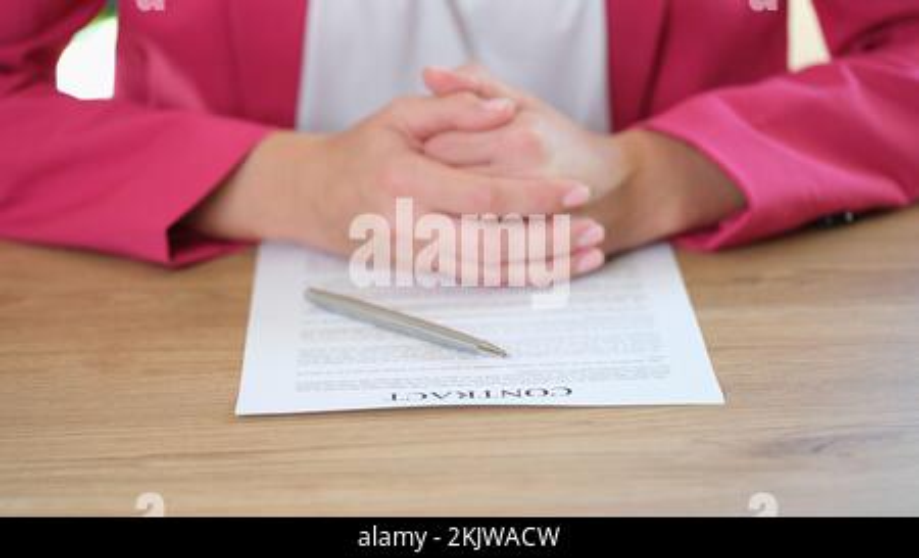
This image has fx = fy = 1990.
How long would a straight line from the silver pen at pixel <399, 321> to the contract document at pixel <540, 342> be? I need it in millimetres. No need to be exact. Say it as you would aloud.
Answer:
Sixty-six millimetres.
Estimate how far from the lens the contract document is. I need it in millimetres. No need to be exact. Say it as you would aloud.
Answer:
Nine hundred one millimetres.
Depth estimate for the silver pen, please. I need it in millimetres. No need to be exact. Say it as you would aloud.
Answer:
Nine hundred eleven millimetres.
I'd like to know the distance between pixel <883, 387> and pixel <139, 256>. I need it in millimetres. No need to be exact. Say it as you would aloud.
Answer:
Three hundred sixty-six millimetres.
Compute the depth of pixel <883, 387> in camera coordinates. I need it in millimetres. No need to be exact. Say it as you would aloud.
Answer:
Eight hundred sixty-five millimetres.
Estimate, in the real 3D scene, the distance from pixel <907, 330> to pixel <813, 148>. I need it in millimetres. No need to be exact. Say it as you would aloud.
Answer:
One hundred forty-two millimetres.
